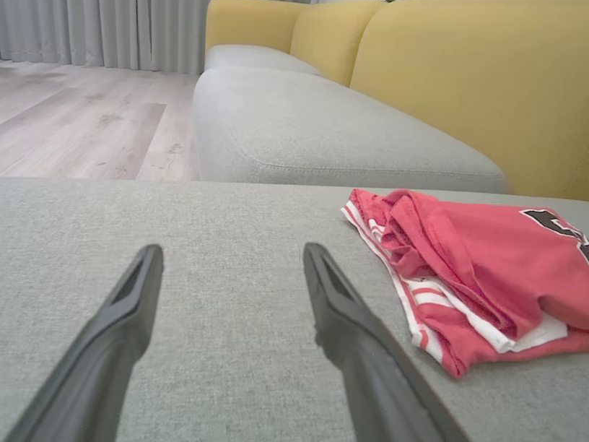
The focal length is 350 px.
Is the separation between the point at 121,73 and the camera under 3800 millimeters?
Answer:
Yes.
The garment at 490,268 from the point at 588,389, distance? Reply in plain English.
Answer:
I get 80 millimeters.
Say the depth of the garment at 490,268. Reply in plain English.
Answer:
Depth: 237 millimeters.
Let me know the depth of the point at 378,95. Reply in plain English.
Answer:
1354 millimeters, roughly.
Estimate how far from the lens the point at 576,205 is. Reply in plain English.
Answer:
The point at 576,205 sits about 524 millimeters away.
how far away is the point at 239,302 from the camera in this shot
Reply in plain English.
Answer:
216 millimeters.
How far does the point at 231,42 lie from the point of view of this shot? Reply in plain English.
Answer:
About 2535 millimeters.
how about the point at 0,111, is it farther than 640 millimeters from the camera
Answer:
Yes.
